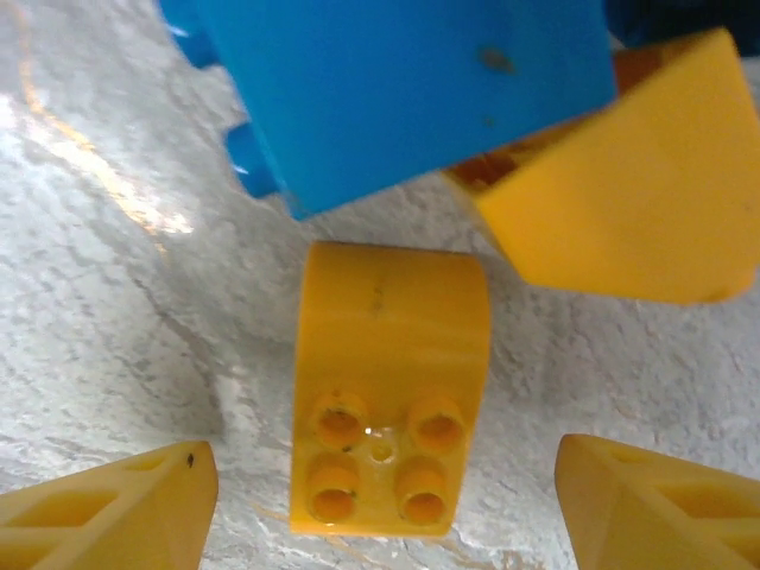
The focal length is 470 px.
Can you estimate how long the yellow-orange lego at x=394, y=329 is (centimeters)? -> 5.5 centimeters
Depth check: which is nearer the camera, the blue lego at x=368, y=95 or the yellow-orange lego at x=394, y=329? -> the blue lego
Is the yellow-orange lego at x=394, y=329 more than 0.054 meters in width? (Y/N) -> N
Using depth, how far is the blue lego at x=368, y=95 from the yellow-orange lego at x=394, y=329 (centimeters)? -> 3.8 centimeters
